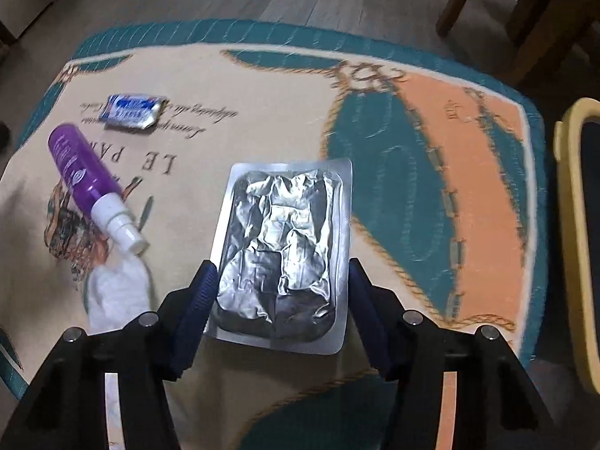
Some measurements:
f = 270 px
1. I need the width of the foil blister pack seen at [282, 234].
Best guess: 6.5 centimeters.
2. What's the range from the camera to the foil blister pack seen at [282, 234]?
Roughly 12.3 centimeters.
